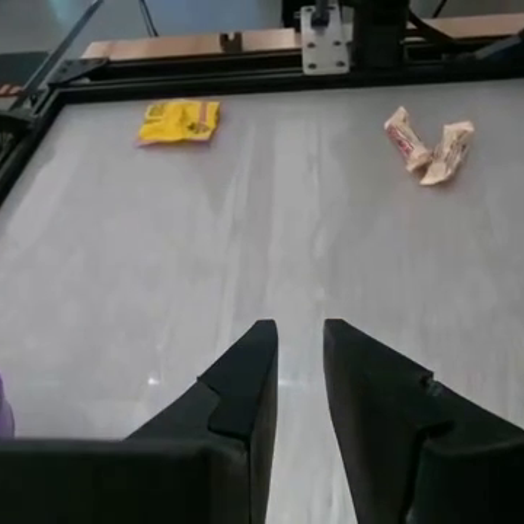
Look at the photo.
Q: Question for the scene: gripper goes 200 millimeters ahead in its facing direction — is the yellow packet at (182, 118) still beyond it? Answer yes or no.
A: yes
Q: What lateral and vertical jog brings the TCP onto the line toward the yellow packet at (182, 118)?
A: 89 millimeters to the left, 33 millimeters up
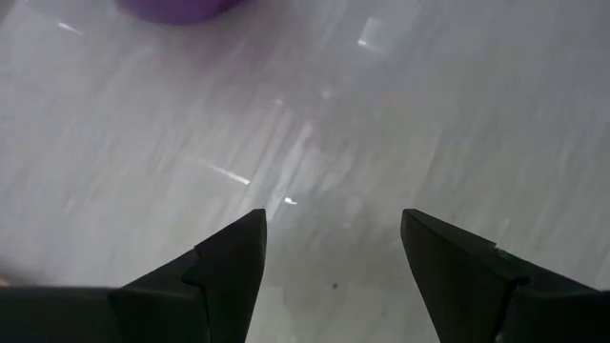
Q: Question for the scene: gripper goes 200 millimeters ahead in its facing direction — is the purple bucket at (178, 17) still beyond it? Answer yes or no.
A: no
Q: What lateral and vertical jog brings the TCP onto the line toward the purple bucket?
A: 83 millimeters to the left, 79 millimeters up
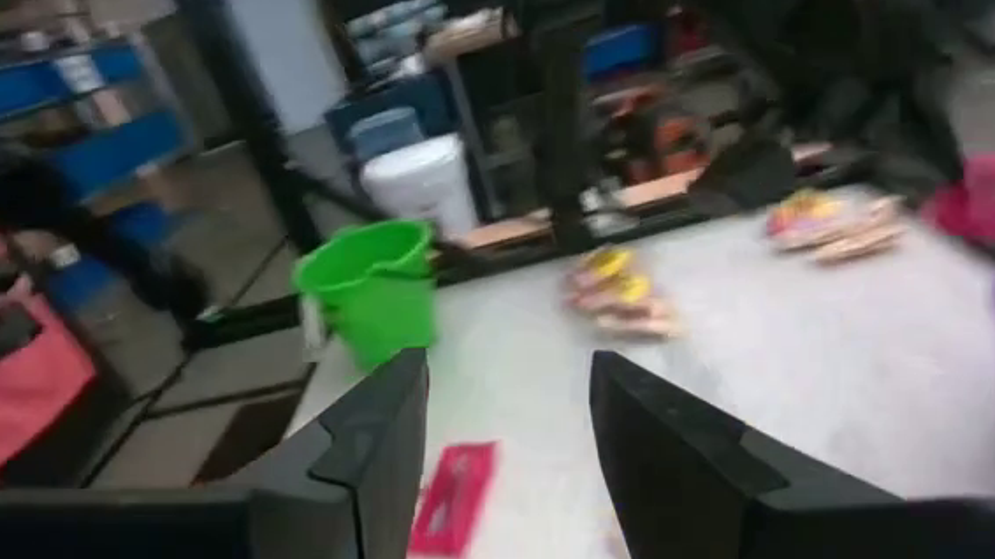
Q: Question for the scene: gripper goes 500 millimeters ahead in its facing direction — is the red packet still beyond it? Answer yes or no.
A: no
Q: What lateral and vertical jog brings the TCP onto the line toward the red packet?
A: 24 millimeters to the left, 289 millimeters down
